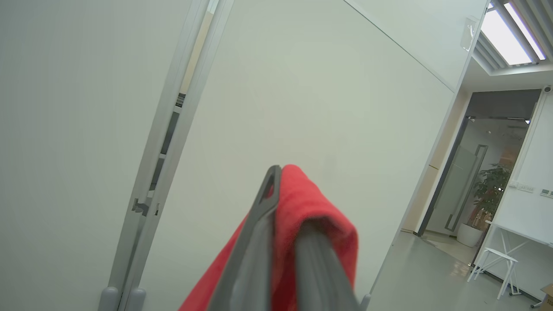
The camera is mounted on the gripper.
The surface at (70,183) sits 0.489 m from the camera.
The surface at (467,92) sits 3.564 m from the camera.
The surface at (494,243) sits 2.696 m from the camera.
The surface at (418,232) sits 3.716 m from the camera.
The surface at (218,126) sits 0.595 m from the camera.
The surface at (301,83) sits 0.667 m from the camera.
